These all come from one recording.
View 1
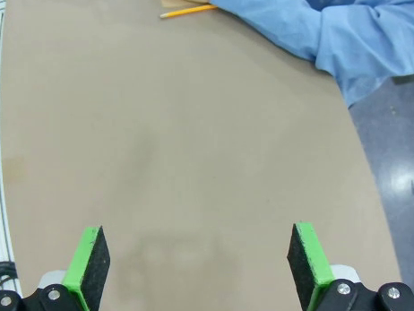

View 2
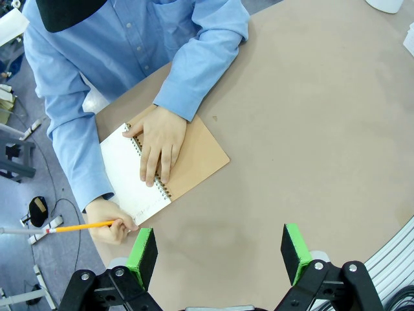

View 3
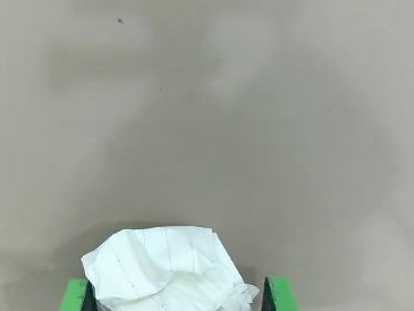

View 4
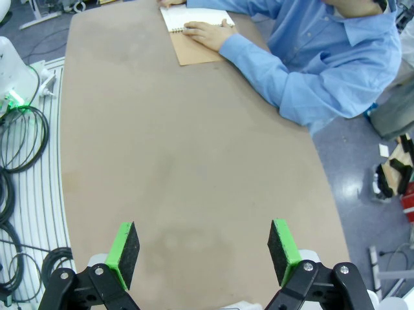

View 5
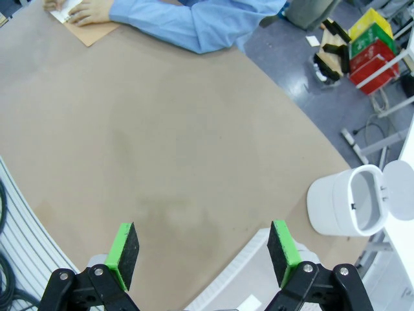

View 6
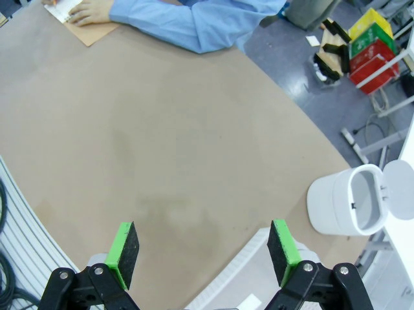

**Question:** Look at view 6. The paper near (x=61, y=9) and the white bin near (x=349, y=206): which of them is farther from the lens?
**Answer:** The paper.

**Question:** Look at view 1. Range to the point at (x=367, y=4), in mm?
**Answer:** 505 mm.

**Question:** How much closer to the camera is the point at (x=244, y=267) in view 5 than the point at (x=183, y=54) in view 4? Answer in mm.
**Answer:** 154 mm.

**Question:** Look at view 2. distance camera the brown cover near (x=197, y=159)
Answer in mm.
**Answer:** 456 mm.

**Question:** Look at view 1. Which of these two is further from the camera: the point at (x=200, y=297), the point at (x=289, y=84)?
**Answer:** The point at (x=289, y=84).

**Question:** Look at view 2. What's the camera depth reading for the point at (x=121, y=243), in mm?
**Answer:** 456 mm.

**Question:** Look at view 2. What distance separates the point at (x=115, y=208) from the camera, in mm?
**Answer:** 421 mm.

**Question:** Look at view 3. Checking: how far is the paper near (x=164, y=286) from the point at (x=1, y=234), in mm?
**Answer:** 68 mm.

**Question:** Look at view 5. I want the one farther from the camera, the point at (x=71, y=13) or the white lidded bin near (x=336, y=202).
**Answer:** The point at (x=71, y=13).

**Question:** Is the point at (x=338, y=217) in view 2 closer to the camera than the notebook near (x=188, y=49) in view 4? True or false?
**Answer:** True.

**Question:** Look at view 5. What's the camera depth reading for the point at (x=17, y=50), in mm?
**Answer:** 427 mm.

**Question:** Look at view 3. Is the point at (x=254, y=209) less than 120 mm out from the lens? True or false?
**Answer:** False.

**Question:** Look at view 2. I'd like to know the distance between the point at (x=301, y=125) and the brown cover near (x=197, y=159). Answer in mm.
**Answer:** 214 mm.

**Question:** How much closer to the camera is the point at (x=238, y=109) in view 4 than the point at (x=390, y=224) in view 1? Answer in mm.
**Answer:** 930 mm.

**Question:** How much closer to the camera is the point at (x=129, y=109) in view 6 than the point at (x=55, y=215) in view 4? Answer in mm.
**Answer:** 76 mm.

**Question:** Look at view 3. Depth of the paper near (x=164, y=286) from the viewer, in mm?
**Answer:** 125 mm.

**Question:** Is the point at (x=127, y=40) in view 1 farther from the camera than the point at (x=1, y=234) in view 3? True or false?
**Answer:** True.

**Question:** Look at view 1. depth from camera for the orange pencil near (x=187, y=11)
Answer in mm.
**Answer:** 555 mm.

